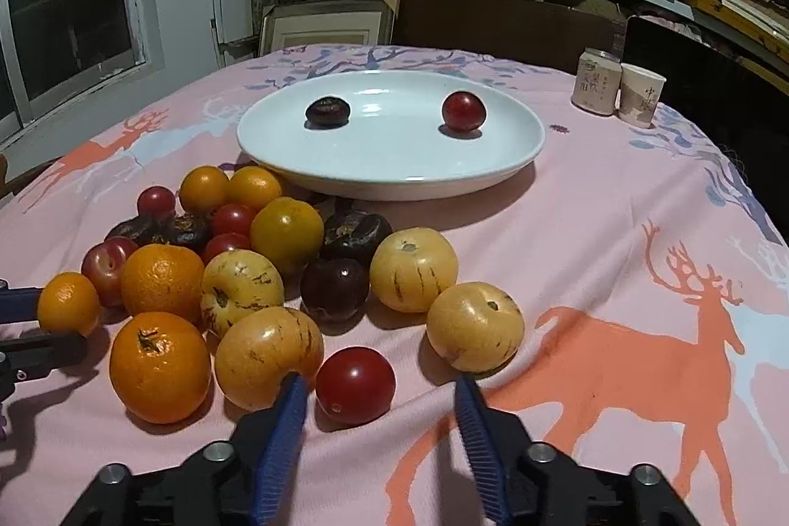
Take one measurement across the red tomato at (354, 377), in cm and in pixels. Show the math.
Physical size ~ 2.9 cm
Edges: (352, 347), (358, 425)
Size in the image = sqrt((358 - 352)**2 + (425 - 347)**2) = 78 px
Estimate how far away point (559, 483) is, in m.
0.064
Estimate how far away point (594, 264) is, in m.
0.183
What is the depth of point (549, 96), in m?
0.456
